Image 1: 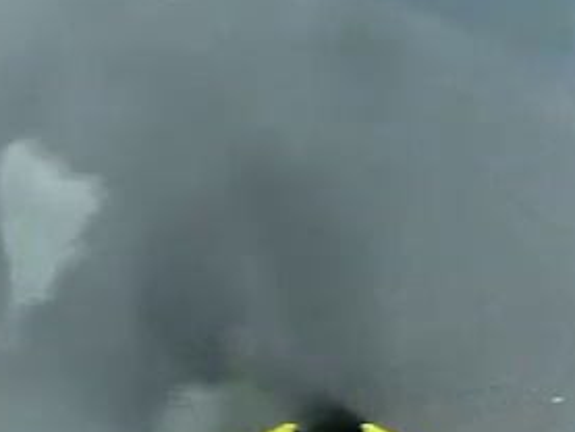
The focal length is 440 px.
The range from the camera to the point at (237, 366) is 4.4 inches.
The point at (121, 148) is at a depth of 5.2 inches.
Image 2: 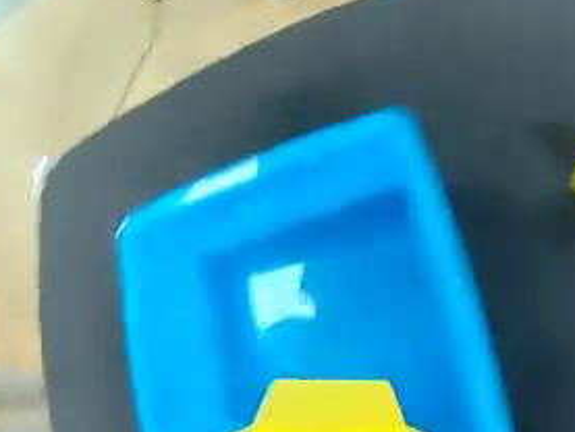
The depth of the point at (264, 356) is 10.1 inches.
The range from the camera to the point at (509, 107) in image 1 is 4.3 inches.
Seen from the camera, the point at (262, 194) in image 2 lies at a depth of 9.3 inches.
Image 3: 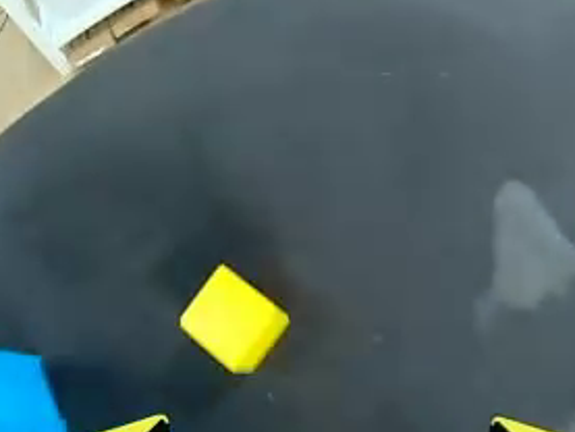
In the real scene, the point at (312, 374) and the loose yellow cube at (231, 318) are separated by 1.8 inches, point to point.
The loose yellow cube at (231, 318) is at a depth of 6.6 inches.
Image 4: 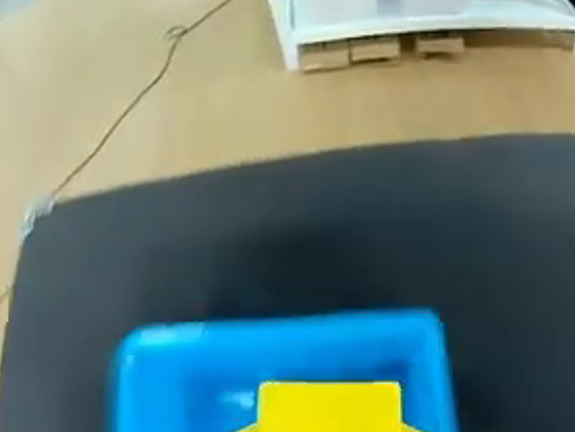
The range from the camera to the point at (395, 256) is 11.6 inches.
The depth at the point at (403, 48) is 56.9 inches.
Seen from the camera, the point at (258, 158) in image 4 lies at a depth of 51.3 inches.
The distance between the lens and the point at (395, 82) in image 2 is 11.2 inches.
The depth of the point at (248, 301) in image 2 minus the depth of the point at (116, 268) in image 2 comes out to -2.3 inches.
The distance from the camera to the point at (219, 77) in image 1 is 5.1 inches.
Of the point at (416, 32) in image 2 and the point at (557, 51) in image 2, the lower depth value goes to the point at (557, 51) in image 2.
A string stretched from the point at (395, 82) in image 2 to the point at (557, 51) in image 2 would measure 4.7 inches.
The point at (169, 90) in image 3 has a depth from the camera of 10.0 inches.
